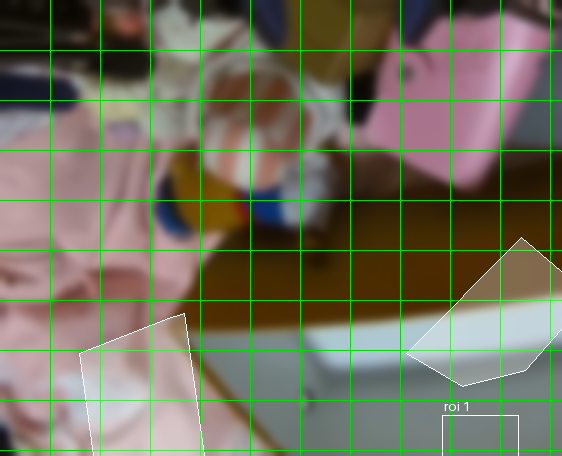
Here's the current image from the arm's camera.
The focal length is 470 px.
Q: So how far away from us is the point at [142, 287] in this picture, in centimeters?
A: Approximately 43.9 cm.
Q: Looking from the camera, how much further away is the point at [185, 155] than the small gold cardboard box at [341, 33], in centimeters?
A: Approximately 10.9 cm.
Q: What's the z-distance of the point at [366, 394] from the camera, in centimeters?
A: Approximately 44.1 cm.
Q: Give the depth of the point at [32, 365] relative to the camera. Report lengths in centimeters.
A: Approximately 41.1 cm.
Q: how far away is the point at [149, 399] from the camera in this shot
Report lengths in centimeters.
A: Approximately 44.9 cm.
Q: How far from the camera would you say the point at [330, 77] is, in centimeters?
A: Approximately 21.0 cm.
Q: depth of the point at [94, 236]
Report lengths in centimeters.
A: Approximately 34.7 cm.
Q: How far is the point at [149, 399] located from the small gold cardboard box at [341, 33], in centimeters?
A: Approximately 40.1 cm.
